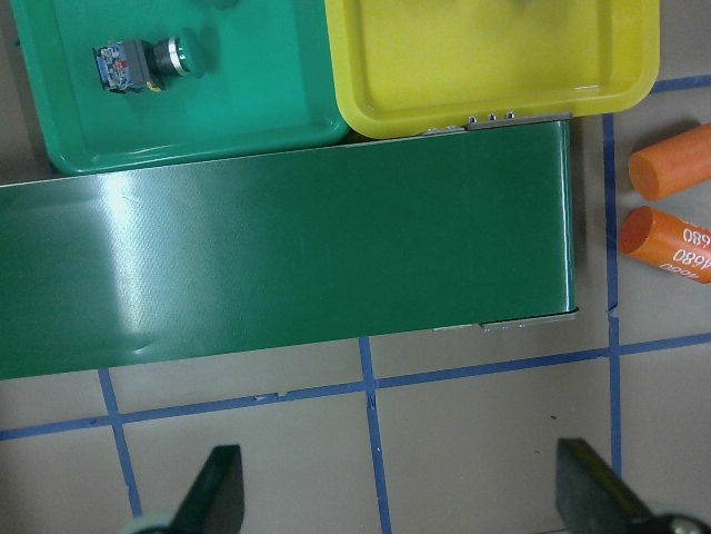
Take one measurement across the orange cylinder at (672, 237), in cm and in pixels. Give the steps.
Actual span ~ 4.4 cm
Edge pixels: (661, 267), (679, 219)
Span in the image = sqrt((679 - 661)**2 + (267 - 219)**2) = 51 px
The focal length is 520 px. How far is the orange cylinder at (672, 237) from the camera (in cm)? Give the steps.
Distance from the camera = focal length * actual span / span in the image = 520 * 4.4 / 51 = 44.9 cm
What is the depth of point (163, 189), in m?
0.38
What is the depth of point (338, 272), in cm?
39.8
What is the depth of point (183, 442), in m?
0.50
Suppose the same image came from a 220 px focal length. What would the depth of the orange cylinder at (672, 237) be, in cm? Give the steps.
Distance from the camera = focal length * actual span / span in the image = 220 * 4.4 / 51 = 19.0 cm
